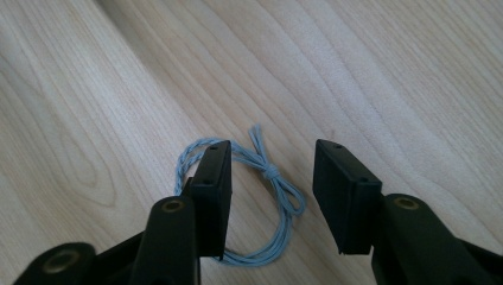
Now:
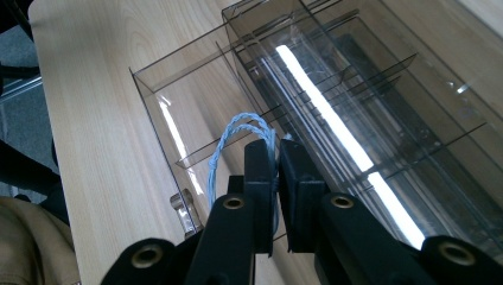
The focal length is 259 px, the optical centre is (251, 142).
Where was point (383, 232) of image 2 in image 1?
on the gripper
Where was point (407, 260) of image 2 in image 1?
on the gripper
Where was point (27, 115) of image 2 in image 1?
out of view
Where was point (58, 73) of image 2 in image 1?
out of view
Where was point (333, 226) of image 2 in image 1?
on the gripper
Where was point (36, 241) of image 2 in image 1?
out of view
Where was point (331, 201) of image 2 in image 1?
on the gripper
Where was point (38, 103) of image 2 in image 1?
out of view
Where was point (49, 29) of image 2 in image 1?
out of view
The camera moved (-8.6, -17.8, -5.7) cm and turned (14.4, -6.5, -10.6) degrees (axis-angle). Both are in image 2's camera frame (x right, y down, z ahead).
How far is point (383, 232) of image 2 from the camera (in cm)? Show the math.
Match in image 1: it moves with the camera, so can't triangulate
Depth ≈ 5.7 cm
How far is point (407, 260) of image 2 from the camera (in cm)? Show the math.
Match in image 1: it moves with the camera, so can't triangulate
Depth ≈ 4.9 cm
